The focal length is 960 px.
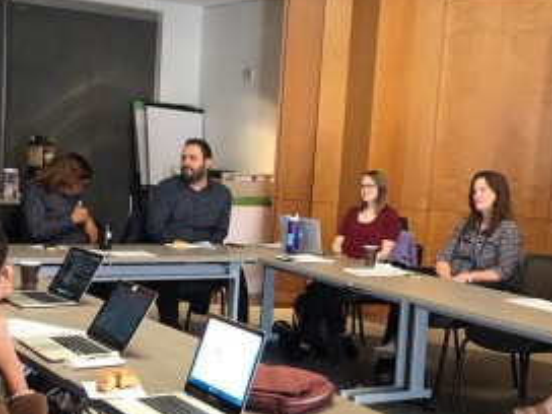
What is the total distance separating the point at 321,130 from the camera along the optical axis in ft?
25.9

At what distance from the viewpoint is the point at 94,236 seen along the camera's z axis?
6079 mm

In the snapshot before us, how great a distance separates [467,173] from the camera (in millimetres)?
7638

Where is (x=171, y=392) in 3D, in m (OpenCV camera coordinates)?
(-0.29, 0.51, 2.61)

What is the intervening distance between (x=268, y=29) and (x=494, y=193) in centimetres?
383

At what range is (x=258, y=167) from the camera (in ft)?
29.4

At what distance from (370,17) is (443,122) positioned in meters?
1.02

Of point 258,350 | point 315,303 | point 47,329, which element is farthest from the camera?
point 315,303

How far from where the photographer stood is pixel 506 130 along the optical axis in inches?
296

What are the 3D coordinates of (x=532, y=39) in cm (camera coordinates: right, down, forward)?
(197, -128, 742)

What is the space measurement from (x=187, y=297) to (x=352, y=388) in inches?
51.5

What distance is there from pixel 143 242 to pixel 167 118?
2853 millimetres

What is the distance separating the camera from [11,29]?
877 centimetres

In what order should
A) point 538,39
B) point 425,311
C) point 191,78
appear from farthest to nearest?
1. point 191,78
2. point 538,39
3. point 425,311

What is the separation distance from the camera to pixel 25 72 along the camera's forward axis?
8.84 metres

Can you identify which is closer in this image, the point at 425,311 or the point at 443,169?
the point at 425,311

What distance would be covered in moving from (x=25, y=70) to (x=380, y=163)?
343cm

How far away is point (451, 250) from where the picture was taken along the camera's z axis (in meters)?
5.78

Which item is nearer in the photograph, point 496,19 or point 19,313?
point 19,313

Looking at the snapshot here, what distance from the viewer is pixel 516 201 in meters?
7.47

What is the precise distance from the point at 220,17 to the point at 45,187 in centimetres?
397

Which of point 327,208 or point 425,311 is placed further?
point 327,208

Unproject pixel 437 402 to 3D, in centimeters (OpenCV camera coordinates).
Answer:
(89, 108, 523)
